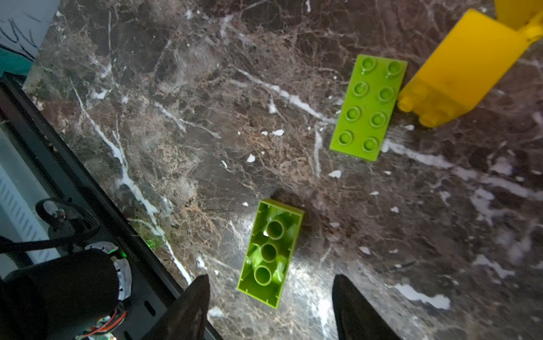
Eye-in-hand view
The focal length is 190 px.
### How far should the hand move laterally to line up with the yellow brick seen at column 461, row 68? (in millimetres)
right: 100

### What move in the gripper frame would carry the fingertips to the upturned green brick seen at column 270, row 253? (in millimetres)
right: 2, down: 21 and forward: 37

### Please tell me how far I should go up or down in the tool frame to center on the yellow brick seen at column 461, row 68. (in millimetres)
up: 90

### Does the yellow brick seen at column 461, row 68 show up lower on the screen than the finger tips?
no

